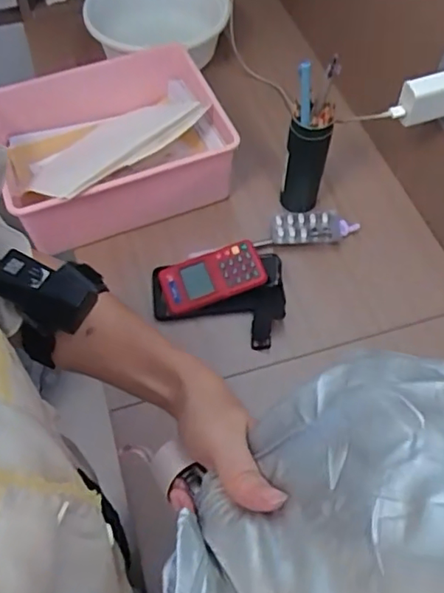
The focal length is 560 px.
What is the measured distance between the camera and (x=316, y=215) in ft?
2.565

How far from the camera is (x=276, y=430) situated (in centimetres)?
31.9

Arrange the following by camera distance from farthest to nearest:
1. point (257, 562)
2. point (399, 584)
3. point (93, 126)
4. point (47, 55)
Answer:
1. point (47, 55)
2. point (93, 126)
3. point (257, 562)
4. point (399, 584)

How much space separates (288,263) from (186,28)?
501 millimetres

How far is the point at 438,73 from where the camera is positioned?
633mm

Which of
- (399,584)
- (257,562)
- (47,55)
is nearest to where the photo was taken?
(399,584)

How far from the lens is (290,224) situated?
78.0cm

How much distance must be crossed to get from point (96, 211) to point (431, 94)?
1.382 ft

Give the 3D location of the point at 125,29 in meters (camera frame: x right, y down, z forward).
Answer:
(-0.182, -0.502, 1.048)

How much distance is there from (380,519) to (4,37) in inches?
42.72

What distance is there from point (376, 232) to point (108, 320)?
48.9 cm

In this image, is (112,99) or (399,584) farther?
(112,99)

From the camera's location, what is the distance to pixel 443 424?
26.3 centimetres

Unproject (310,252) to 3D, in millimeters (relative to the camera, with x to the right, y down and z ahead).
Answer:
(119, -58, 760)

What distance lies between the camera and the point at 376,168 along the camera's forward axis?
0.827m

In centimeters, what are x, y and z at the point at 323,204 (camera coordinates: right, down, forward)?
(14.3, -13.0, 79.6)

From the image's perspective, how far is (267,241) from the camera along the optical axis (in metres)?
0.768

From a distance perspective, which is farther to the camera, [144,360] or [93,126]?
[93,126]

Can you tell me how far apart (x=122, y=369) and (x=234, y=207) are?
0.445 metres

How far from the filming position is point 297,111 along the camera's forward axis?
26.75 inches

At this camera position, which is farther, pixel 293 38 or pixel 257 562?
pixel 293 38

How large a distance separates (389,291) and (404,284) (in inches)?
0.88

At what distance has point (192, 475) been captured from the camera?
351mm
